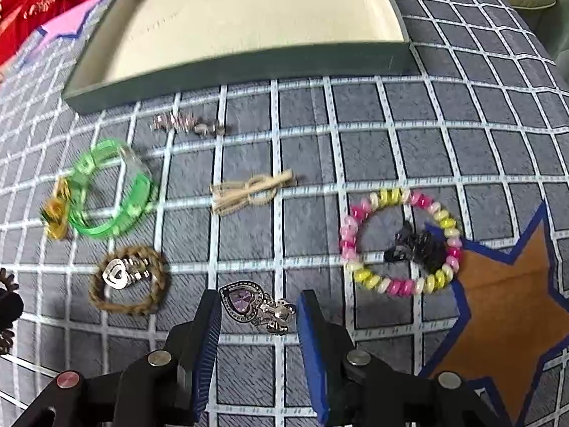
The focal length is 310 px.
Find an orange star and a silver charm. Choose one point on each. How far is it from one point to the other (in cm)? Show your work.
Orange star: pixel (515, 323), depth ~ 12.9 cm
Silver charm: pixel (244, 300), depth ~ 12.7 cm
Offset in the image plane ~ 16.1 cm
Depth offset = 12.9 - 12.7 = 0.2 cm
Total distance = sqrt(offset in the image plane**2 + depth offset**2) = sqrt(16.1**2 + 0.2**2) = 16.1 cm
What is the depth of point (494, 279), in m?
0.141
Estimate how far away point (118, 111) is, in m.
0.238
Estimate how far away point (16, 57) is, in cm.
36.6
